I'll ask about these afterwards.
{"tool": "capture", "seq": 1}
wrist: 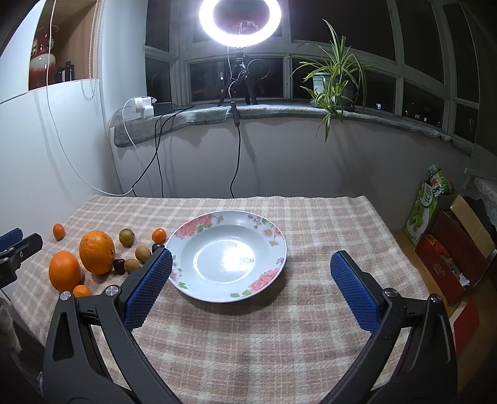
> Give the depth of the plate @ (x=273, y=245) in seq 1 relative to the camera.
Approximately 27.2 cm
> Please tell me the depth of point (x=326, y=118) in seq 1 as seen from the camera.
Approximately 37.7 cm
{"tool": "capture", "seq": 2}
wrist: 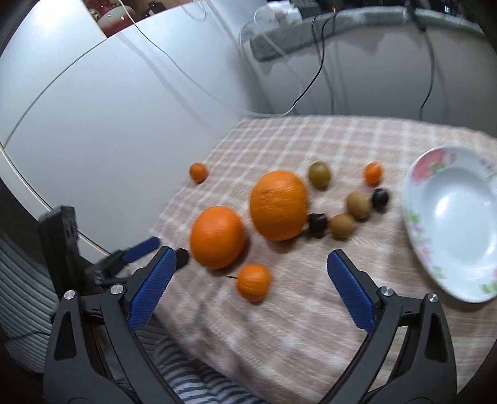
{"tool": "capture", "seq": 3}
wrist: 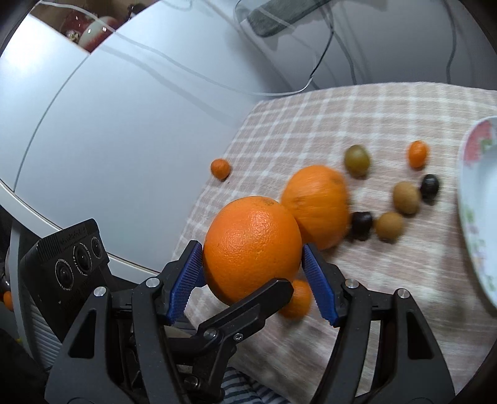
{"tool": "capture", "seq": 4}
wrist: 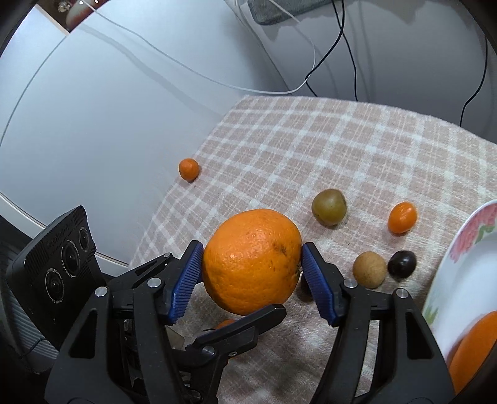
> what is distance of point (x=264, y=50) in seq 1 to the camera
Approximately 95.1 cm
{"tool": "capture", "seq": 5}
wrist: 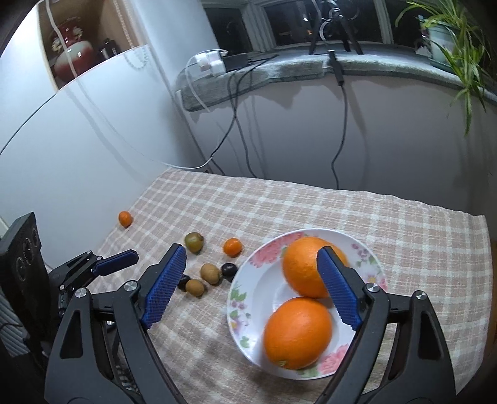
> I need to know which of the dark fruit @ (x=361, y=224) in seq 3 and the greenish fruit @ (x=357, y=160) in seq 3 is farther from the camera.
The greenish fruit
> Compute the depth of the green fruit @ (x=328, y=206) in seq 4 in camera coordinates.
Approximately 15.1 cm
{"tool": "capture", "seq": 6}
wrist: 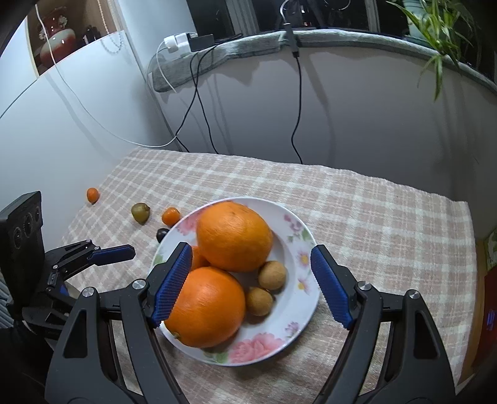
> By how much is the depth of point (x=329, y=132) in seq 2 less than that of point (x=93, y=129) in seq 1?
16.8 cm
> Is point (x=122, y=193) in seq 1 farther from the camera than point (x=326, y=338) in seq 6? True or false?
True
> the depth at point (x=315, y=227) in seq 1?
Approximately 34.1 cm
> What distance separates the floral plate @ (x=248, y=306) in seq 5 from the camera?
Approximately 19.5 cm
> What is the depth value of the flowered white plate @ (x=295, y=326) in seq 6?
Approximately 12.1 cm
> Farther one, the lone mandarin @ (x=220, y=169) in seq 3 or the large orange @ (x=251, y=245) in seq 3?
The lone mandarin
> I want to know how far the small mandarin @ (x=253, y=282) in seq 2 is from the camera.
Approximately 16.2 cm
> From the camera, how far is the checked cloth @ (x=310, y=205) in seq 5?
Approximately 29.8 cm
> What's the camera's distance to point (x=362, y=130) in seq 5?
Approximately 33.9 cm
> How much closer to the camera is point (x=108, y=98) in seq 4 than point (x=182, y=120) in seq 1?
26.2 cm
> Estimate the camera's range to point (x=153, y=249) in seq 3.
Approximately 36.3 cm
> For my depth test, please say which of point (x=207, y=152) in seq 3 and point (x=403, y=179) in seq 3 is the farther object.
Point (x=207, y=152) in seq 3
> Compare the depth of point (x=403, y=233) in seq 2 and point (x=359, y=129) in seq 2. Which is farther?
Point (x=359, y=129) in seq 2
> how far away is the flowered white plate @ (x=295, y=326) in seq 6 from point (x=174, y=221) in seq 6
Approximately 21.0 cm
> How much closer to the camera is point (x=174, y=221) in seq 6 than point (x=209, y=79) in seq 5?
16.6 cm
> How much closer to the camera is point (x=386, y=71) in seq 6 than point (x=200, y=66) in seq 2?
18.1 cm
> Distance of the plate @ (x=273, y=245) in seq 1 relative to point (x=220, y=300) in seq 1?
Approximately 11.6 cm
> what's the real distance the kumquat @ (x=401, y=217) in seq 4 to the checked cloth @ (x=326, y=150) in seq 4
Approximately 12.0 cm
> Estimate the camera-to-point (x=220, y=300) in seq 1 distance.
Approximately 18.8 cm
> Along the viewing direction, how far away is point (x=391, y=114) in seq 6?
Approximately 26.4 cm
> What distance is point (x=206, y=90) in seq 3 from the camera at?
Approximately 37.3 cm
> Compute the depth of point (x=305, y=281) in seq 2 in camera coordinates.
Approximately 16.6 cm
